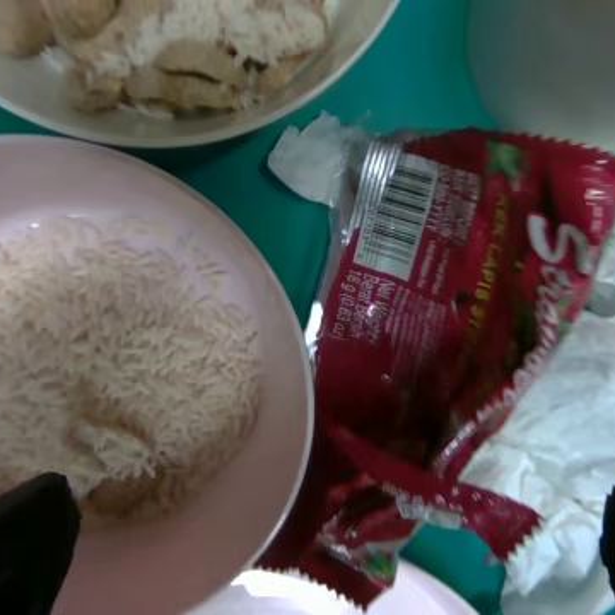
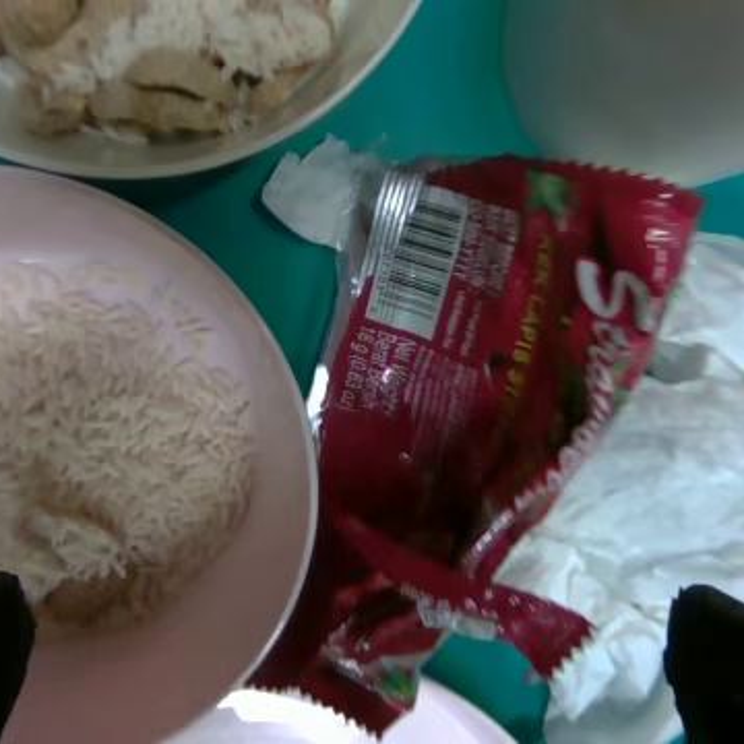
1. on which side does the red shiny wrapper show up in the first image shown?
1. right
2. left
1
